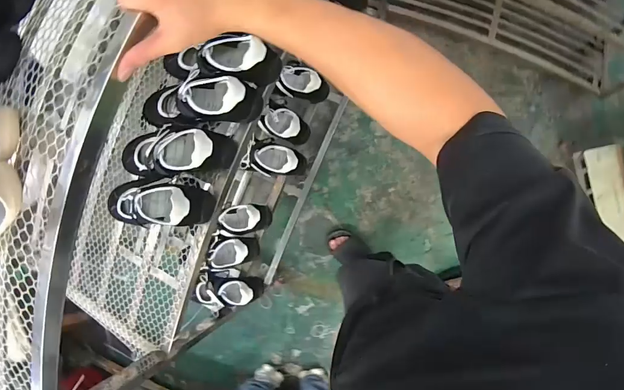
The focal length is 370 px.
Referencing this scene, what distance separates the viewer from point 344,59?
0.307m

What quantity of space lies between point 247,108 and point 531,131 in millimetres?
1272

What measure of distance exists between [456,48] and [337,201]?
2.713 ft

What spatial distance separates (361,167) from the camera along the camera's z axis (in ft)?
4.748

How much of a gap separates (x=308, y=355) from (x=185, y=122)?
4.007ft

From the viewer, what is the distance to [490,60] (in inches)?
53.98

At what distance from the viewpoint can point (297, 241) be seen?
1469mm

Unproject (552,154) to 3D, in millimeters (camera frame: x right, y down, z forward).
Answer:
(1017, -183, 1338)

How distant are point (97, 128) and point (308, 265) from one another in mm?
1251

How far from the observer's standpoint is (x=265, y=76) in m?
0.608

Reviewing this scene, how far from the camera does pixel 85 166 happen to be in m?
0.300

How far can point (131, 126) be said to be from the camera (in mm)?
696

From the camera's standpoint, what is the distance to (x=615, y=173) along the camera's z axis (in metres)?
1.171

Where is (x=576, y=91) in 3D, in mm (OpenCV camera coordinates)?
(1107, -460, 1244)

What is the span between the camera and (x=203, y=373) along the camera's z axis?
1.568 m

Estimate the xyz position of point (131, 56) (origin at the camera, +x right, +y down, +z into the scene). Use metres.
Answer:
(-0.166, -0.125, 0.292)

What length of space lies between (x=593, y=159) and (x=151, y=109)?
5.046ft
